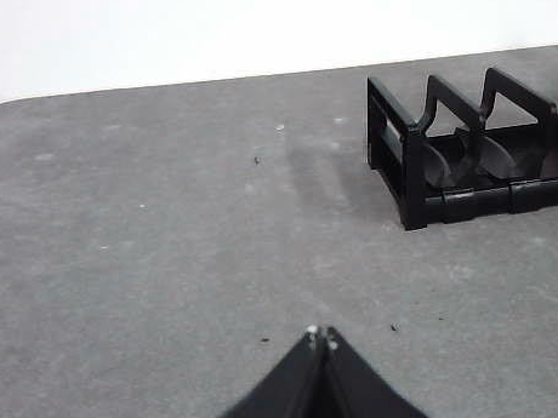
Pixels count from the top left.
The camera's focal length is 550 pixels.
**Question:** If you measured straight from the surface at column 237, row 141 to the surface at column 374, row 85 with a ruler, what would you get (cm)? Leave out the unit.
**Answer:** 17

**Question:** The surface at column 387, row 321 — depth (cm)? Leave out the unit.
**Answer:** 31

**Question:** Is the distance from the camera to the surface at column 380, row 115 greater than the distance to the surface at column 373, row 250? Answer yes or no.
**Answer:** Yes.

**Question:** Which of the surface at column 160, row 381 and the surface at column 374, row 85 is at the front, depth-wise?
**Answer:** surface at column 160, row 381

